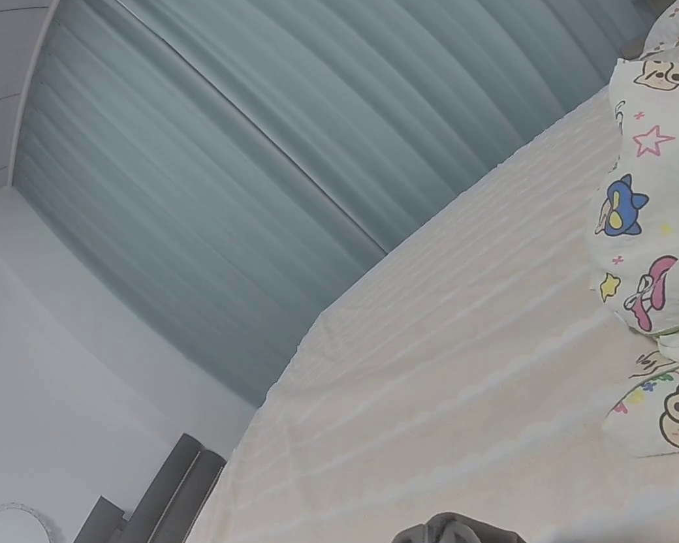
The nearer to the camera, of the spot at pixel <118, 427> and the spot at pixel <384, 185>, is the spot at pixel <384, 185>.
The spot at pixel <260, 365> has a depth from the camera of 2.2 m.
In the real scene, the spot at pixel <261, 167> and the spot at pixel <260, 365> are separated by 1.3 m, point to point.
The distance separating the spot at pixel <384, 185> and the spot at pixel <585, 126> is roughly 0.9 m.
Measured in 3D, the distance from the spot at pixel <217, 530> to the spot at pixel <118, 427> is 1.9 m.
